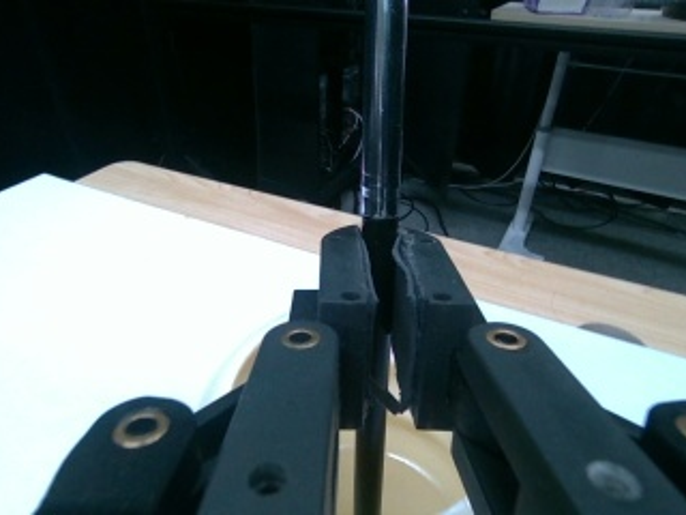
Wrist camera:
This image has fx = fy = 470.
### Between the holder near [401, 473] and the point at [76, 52], what's closest to the camera? Use a full sentence.
Of the two, the holder near [401, 473] and the point at [76, 52], the one nearest the camera is the holder near [401, 473].

### Does the camera see the thin black pen near [380, 129] from a shorter distance than the point at [500, 348]? True or false?
false

### quick q: the point at [491, 222] farther from cam than the point at [196, 112]? True or false?
true

